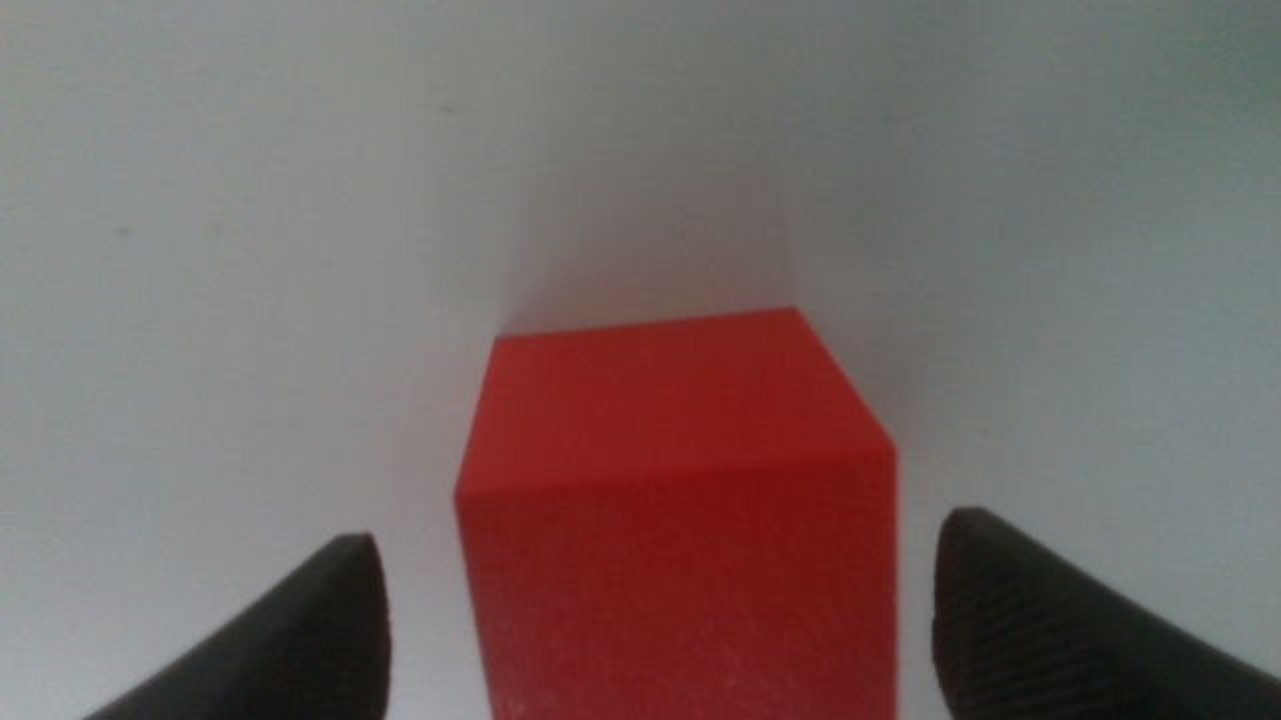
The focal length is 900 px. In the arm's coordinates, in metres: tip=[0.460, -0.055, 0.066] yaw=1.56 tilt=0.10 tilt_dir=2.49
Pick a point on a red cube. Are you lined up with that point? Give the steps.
Red cube: at (677, 511)
Going straight down, the gripper lands at: (678, 582)
Gap right in the picture ≈ -0.001 m
Gap up in the picture ≈ 0.018 m
Picture right, in the arm's axes = (cos(yaw), sin(yaw)) = (cos(1.56), sin(1.56)) = (0.011, 1.000)
Picture up, in the arm's axes = (-sin(yaw), cos(yaw)) = (-1.000, 0.011)
Move = gap right · picture right + gap up · picture up = -0.001 · (0.011, 1.000) + 0.018 · (-1.000, 0.011) = (-0.018, -0.001) m
Goal = tip + move = (0.460, -0.055) + (-0.018, -0.001) = (0.442, -0.056) m
Distance to move = √((-0.018)² + (-0.001)²) = 0.018 m
Lined up (within 0.02 m)? 0.018 < 0.02, so yes
